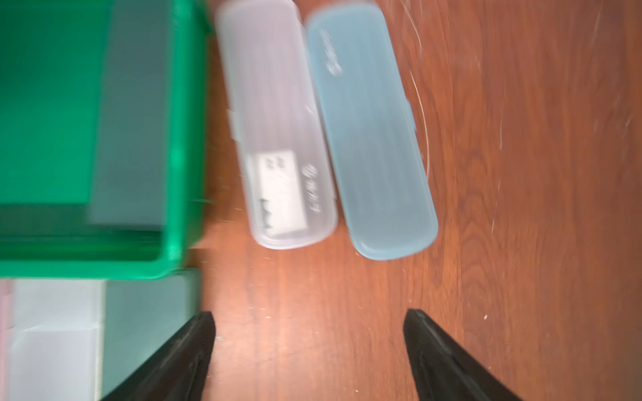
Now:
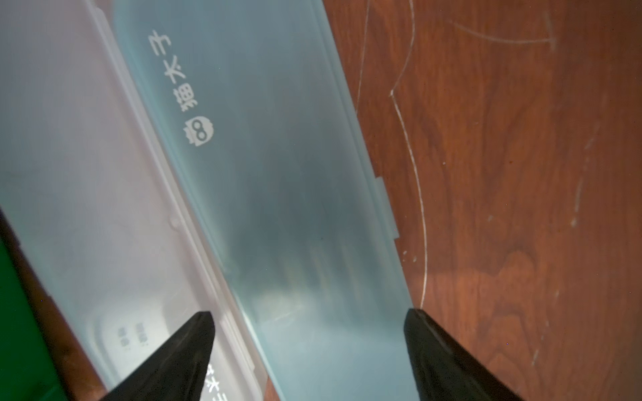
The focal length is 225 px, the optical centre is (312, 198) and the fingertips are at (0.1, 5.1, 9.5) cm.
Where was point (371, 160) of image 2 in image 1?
[405, 95]
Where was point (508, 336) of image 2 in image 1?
[476, 209]
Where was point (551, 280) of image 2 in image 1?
[495, 176]
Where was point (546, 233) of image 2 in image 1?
[489, 149]
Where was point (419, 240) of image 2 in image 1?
[425, 147]
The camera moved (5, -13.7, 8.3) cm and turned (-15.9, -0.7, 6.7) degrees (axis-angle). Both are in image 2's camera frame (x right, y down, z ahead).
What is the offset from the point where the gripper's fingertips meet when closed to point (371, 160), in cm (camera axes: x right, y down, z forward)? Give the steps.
Same point in image 1: (405, 95)
Lens distortion: small, but non-square pixels can throw off triangulation
Estimated depth ≈ 10.4 cm
Right of the camera ≈ 2.7 cm
Down from the camera ≈ -1.6 cm
From the fingertips = (right, down, depth) − fingertips = (2.7, -1.6, 10.4) − (0.1, 5.1, 9.5) = (2.6, -6.7, 0.9) cm
Is that point where the fingertips would close? no
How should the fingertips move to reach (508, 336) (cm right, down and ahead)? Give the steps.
Same point in image 1: (476, 209)
Lens distortion: small
Corrected for the turn = (476, 209) rotated by (15.9, 0.7, -6.7) degrees = (483, 125)
Parallax in y = 125 − 336 = -211 px
Pixels from centre = 125 − 198 = -73 px
Depth = (focal length × move down − pixels from centre × move ahead) / parallax = (225 × (-13.7) − (-73) × 8.3) / (-211) = (-3082.5 − (-605.9)) / (-211) = -2476.6 / (-211) = 11.7 cm
Right of the camera ≈ 10.2 cm
Down from the camera ≈ 6.7 cm
From the fingertips = (right, down, depth) − fingertips = (10.2, 6.7, 11.7) − (0.1, 5.1, 9.5) = (10.1, 1.6, 2.2) cm
Is that point where the fingertips would close? no
